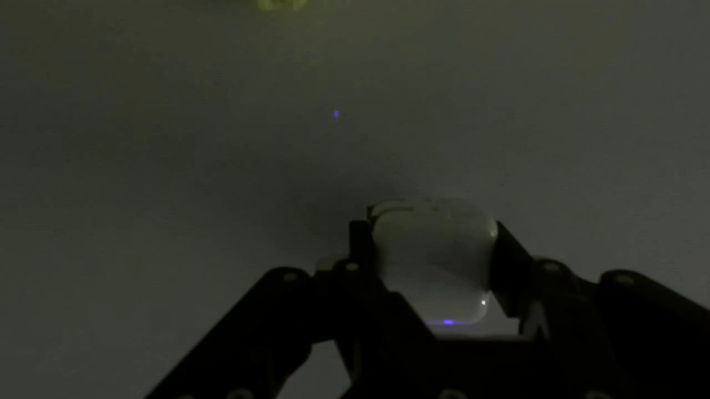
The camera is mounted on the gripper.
the camera and the white block seen at <435, 282> more than 61 millimetres apart? (Y/N) -> Y
How far is the spot at <294, 192> located from the white block seen at <435, 282>? Roughly is fine. -> 79 millimetres
Guess how far the spot at <432, 172> is from the lens. Roughly is fine. -> 187 millimetres
Say the depth of the spot at <644, 20>. Roughly is fine. -> 172 millimetres
How far off is the spot at <351, 164> from the spot at <652, 76>? Roughly is fine. -> 135 millimetres
What's the z-distance of the spot at <652, 76> from the camera? Roughly is fine. -> 176 millimetres
Could you estimate how far the spot at <294, 192> is from the camera? Roughly is fine. -> 191 millimetres
Distance of the spot at <239, 64> from the lens? Roughly is fine. -> 180 millimetres
